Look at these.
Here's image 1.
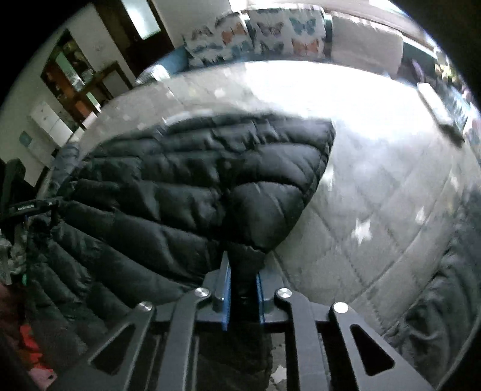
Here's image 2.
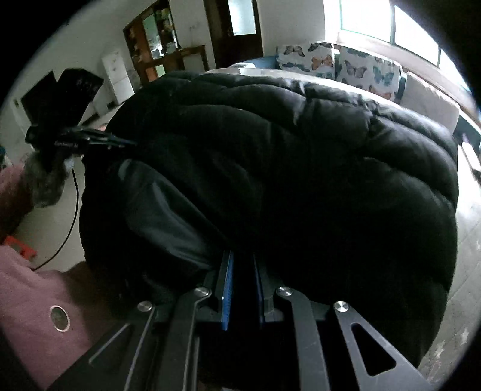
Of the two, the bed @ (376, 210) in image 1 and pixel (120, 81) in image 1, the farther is pixel (120, 81) in image 1.
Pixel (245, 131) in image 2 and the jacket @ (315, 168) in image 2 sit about 63 millimetres from each other.
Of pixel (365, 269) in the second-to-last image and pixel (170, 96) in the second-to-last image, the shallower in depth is pixel (365, 269) in the second-to-last image.
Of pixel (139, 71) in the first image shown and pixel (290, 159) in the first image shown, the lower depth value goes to pixel (290, 159) in the first image shown.
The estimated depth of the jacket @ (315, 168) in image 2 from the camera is 119 millimetres.
